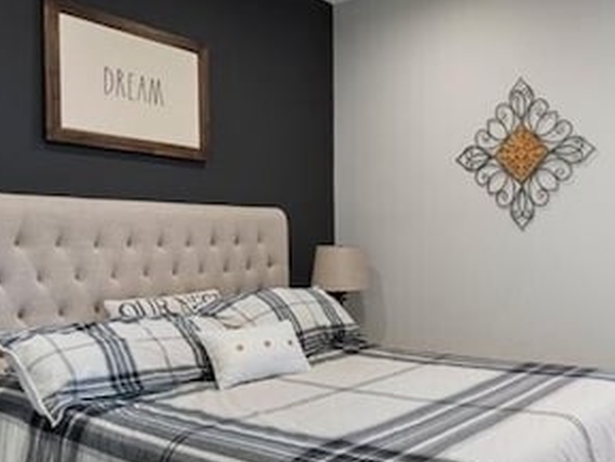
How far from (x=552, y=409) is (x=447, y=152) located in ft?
7.07

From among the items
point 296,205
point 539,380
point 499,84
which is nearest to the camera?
point 539,380

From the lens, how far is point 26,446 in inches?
94.0

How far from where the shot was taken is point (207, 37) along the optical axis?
12.2 ft

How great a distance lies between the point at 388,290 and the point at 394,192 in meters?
0.63

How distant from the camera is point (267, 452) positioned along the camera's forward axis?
5.79 feet

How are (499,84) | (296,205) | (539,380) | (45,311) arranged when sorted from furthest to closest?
(296,205) → (499,84) → (45,311) → (539,380)

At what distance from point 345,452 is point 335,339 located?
62.0 inches

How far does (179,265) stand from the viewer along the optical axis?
134 inches

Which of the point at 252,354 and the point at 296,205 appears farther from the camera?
the point at 296,205

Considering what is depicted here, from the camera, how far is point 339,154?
4436mm

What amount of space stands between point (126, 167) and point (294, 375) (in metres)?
1.36

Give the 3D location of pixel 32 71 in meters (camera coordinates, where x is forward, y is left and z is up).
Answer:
(3.07, 1.12, 0.67)

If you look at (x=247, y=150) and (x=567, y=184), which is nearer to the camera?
(x=567, y=184)

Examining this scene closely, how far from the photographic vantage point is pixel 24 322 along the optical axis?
9.43 feet

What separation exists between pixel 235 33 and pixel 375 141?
1.05m

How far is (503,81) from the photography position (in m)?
3.56

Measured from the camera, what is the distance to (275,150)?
4.09 meters

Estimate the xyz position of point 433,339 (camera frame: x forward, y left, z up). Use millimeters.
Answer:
(3906, -780, -671)

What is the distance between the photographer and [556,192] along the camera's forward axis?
3.33m

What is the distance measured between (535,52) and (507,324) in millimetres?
1538

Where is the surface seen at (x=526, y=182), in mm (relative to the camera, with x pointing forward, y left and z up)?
(3446, -1220, 274)

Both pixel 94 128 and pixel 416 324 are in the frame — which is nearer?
pixel 94 128
